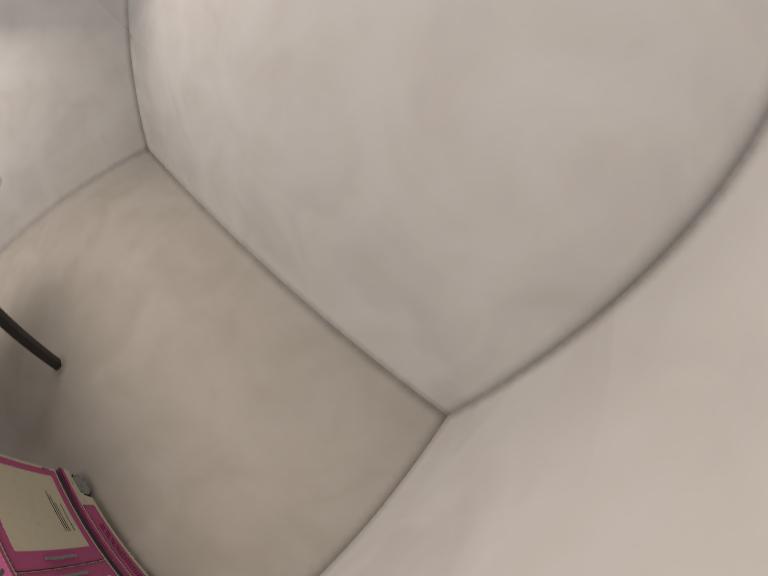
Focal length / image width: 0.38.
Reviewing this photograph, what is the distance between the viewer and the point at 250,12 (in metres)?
0.483

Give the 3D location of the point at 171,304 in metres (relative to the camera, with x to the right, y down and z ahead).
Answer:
(-0.965, 0.075, 1.093)

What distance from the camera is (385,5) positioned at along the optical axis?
0.349 m

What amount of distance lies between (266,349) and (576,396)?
1.061 metres

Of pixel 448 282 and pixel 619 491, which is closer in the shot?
pixel 619 491

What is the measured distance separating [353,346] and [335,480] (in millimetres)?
540

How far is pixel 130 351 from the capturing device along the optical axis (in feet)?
2.995

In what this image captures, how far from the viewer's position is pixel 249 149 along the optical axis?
0.853 m

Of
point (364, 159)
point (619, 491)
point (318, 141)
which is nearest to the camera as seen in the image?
point (619, 491)

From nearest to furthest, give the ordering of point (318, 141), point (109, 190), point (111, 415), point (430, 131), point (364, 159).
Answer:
point (430, 131) < point (364, 159) < point (318, 141) < point (111, 415) < point (109, 190)

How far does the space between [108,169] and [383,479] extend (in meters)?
2.892

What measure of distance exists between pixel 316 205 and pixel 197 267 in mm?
845

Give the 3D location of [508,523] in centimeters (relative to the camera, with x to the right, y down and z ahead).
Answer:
(16.6, 31.4, 27.9)

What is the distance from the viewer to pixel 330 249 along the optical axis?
2.948ft

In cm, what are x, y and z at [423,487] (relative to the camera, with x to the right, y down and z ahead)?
(10.8, 54.7, 67.4)

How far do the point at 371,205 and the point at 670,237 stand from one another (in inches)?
24.58

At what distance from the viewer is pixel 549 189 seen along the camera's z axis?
1.339ft

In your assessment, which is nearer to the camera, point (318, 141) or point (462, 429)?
point (318, 141)

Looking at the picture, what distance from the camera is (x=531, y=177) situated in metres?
0.417

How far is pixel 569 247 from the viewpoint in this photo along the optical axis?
44.0 centimetres

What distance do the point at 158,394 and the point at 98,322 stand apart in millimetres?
544

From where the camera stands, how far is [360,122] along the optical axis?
552 mm

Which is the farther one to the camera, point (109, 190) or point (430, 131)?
point (109, 190)
